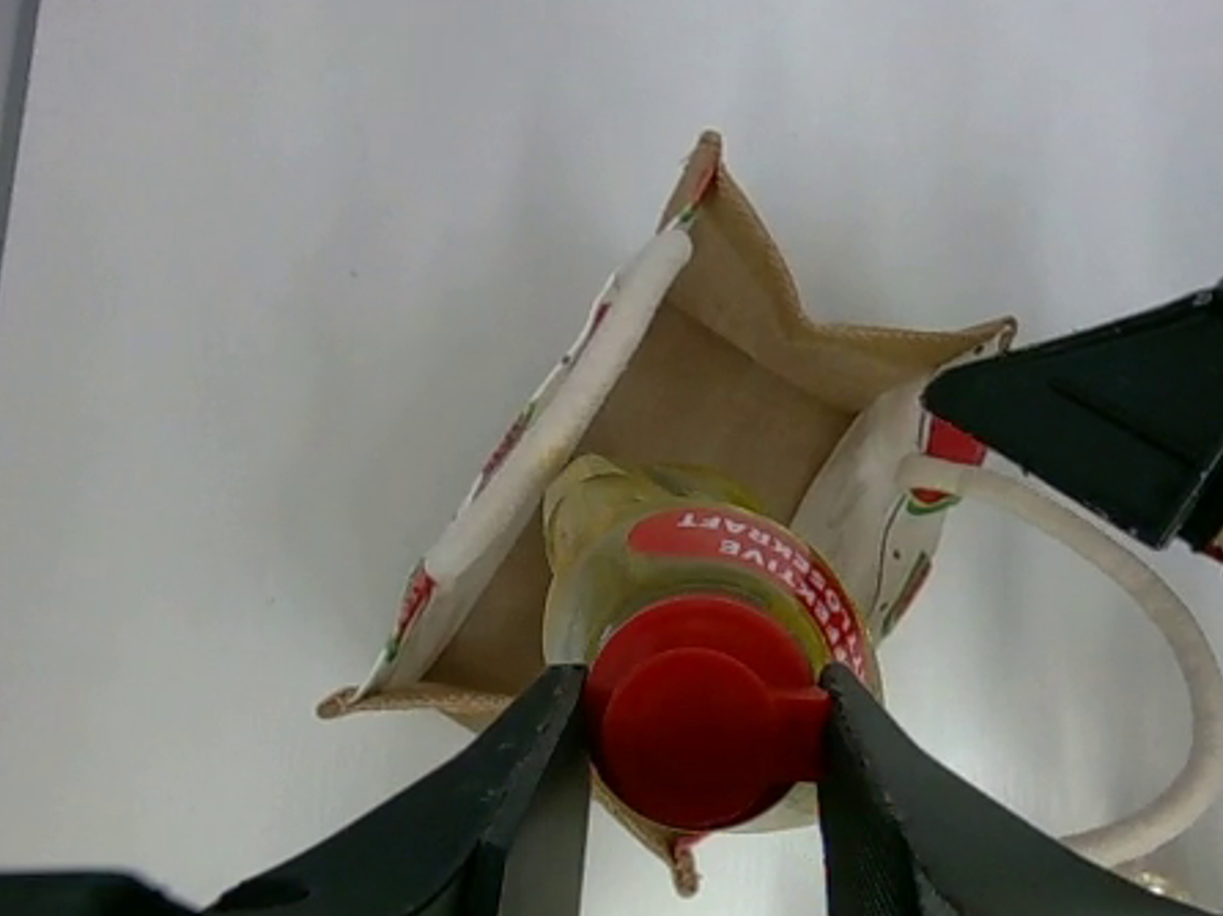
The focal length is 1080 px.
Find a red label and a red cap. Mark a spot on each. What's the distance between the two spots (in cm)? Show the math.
Red label: pixel (752, 544), depth ≈ 16.9 cm
Red cap: pixel (706, 700), depth ≈ 12.9 cm
Difference across the image ≈ 2.1 cm
Depth difference = 16.9 - 12.9 = 4.0 cm
Distance = sqrt(difference across the image^2 + depth difference^2) = sqrt(2.1^2 + 4.0^2) = 4.5 cm
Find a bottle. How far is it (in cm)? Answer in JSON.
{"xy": [706, 618], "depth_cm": 13.4}
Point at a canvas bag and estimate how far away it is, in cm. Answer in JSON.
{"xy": [697, 360], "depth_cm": 48.8}
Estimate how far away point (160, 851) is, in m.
0.459
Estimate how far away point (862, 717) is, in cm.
12.1
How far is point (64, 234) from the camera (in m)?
0.486
